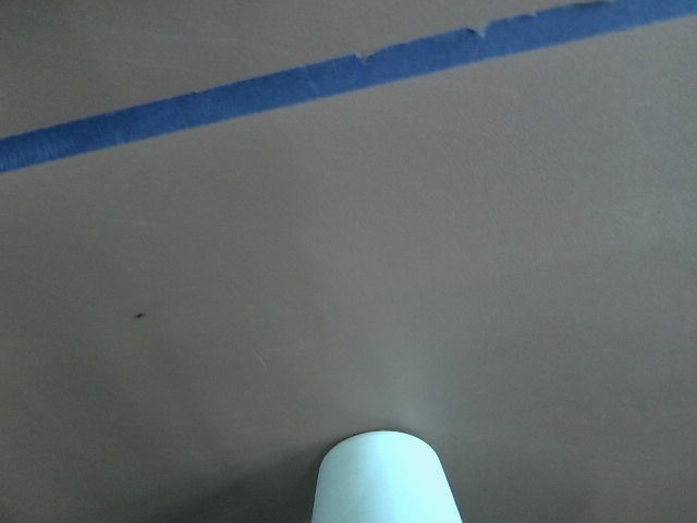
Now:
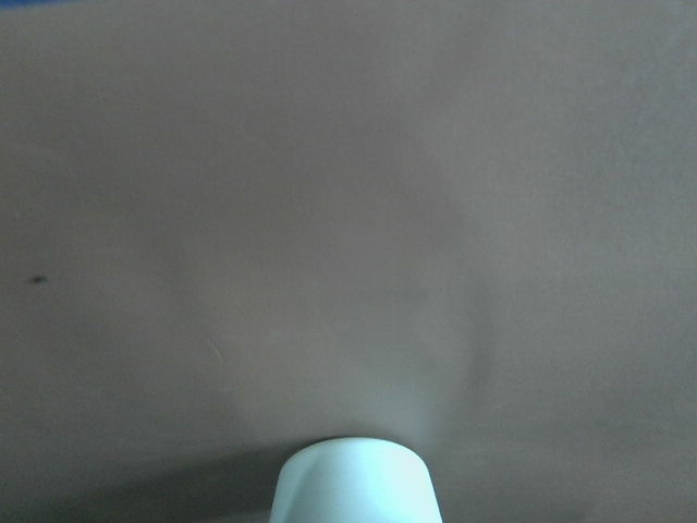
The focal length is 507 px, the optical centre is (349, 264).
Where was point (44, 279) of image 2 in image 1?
[143, 315]
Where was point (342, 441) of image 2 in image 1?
[365, 436]
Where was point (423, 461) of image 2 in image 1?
[433, 450]
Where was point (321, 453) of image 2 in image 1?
[349, 449]
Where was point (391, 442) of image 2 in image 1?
[405, 434]
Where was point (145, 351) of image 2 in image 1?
[211, 366]
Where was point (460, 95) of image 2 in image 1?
[399, 161]
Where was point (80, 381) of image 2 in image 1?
[163, 398]
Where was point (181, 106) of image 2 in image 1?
[232, 188]
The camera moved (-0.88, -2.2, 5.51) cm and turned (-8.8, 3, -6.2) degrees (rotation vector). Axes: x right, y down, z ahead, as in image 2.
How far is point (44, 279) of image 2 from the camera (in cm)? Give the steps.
Same point in image 1: (143, 315)
Lens distortion: small
Without the rotation = (143, 315) rotated by (8.8, -3, 6.2) degrees = (111, 213)
Disparity in x = 111 − 44 = 67 px
Pixels from centre = 111 − 349 = -238 px
Depth = (focal length × move right − pixels from centre × move ahead) / disparity = (507 × (-0.88) − (-238) × 5.51) / 67 = (-446.16 − (-1311.38)) / 67 = 865.22 / 67 = 12.9 cm
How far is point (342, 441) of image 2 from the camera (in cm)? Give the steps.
Same point in image 1: (365, 436)
Lens distortion: small
Without the rotation = (365, 436) rotated by (8.8, -3, 6.2) degrees = (324, 352)
Disparity in y = 352 − 441 = -89 px
Pixels from centre = 352 − 264 = 88 px
Depth = (focal length × move down − pixels from centre × move ahead) / disparity = (507 × (-2.2) − 88 × 5.51) / (-89) = (-1115.4 − 484.88) / (-89) = -1600.28 / (-89) = 18.0 cm
